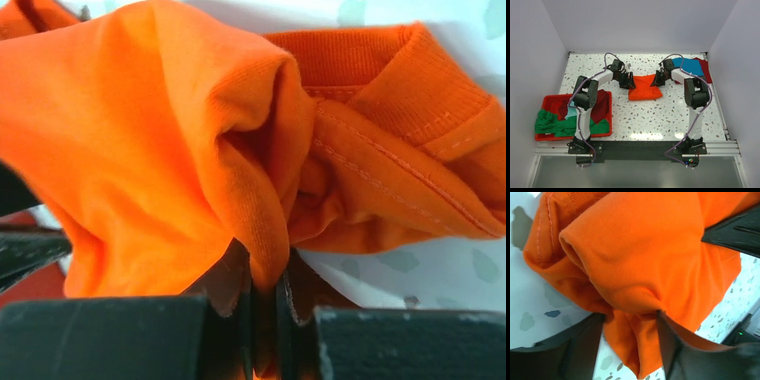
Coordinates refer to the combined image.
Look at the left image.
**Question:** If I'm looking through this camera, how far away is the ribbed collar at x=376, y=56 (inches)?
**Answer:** Approximately 3.7 inches.

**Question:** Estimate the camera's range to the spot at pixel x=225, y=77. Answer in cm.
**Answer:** Approximately 8.7 centimeters.

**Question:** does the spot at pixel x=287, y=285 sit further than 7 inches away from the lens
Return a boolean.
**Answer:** False

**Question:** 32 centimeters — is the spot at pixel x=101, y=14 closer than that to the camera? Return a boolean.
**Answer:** True

